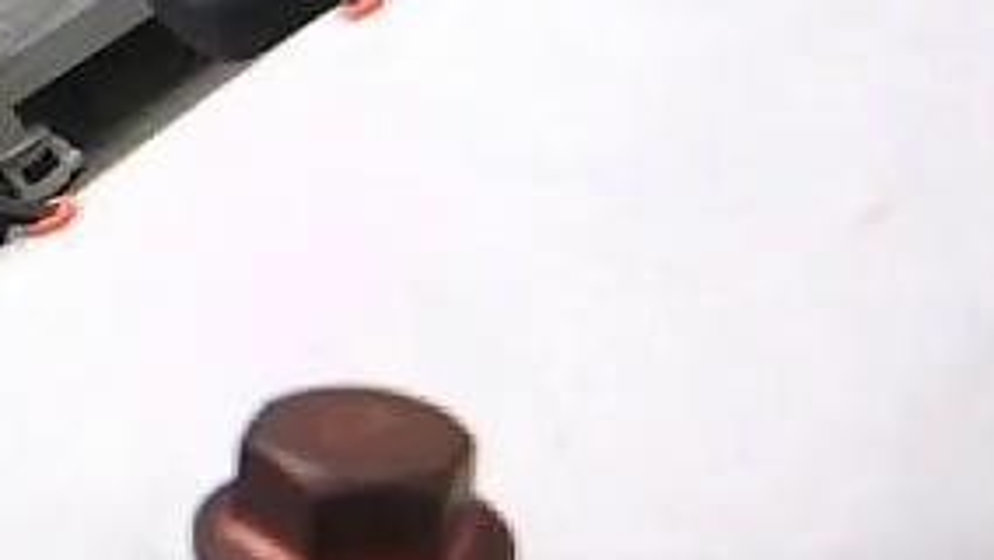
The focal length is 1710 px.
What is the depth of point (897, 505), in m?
0.390
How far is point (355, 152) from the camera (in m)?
0.634
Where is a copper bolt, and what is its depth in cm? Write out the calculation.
Pixel: (351, 519)
Edge pixels: (204, 505), (484, 505)
Span in the image = 484 - 204 = 280 px
Real span ≈ 1.8 cm
Distance = focal length * real span / span in the image = 1710 * 1.8 / 280 = 11.0 cm
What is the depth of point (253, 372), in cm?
55.2
